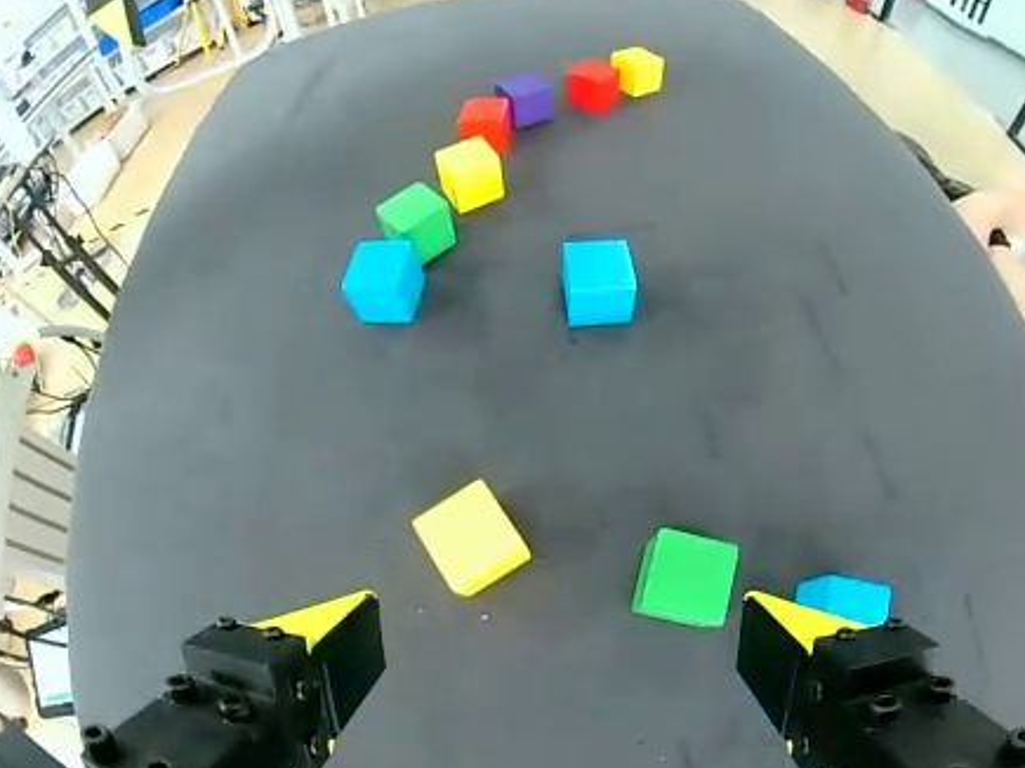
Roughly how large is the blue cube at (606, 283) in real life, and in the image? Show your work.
True size ~ 3.2 cm
Opposite edges: (564, 283), (637, 283)
Size in the image = 637 - 564 = 73 px
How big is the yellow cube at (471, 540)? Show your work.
True size ~ 3.2 cm
Opposite edges: (446, 501), (496, 578)
Size in the image = sqrt((496 - 446)**2 + (578 - 501)**2) = 92 px
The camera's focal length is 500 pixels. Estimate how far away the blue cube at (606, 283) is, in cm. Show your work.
Distance from the camera = focal length * true size / size in the image = 500 * 3.2 / 73 = 21.9 cm
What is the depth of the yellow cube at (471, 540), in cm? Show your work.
Distance from the camera = focal length * true size / size in the image = 500 * 3.2 / 92 = 17.4 cm
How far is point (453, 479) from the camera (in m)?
0.205
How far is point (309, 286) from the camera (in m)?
0.247
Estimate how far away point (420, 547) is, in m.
0.192
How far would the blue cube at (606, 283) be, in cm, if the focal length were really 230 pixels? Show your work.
Distance from the camera = focal length * true size / size in the image = 230 * 3.2 / 73 = 10.1 cm
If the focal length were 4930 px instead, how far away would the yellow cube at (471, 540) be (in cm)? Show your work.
Distance from the camera = focal length * true size / size in the image = 4930 * 3.2 / 92 = 171.5 cm
